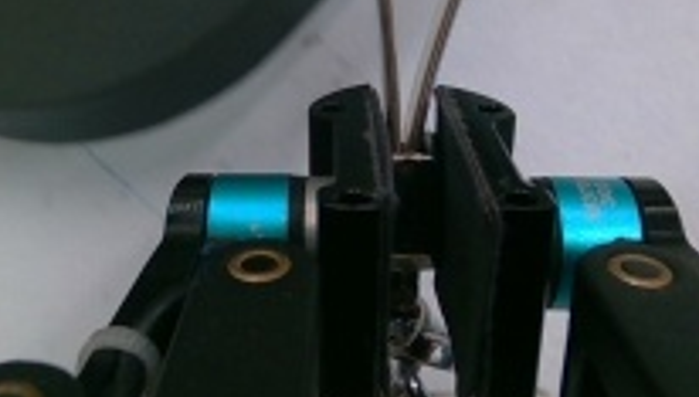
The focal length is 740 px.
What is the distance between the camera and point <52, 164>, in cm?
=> Roughly 19.4 cm
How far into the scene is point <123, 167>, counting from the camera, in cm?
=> Roughly 19.2 cm
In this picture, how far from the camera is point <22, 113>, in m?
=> Roughly 0.169 m
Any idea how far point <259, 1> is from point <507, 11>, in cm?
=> Roughly 6.9 cm
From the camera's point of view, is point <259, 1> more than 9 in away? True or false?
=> False
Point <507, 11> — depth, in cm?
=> Roughly 19.5 cm
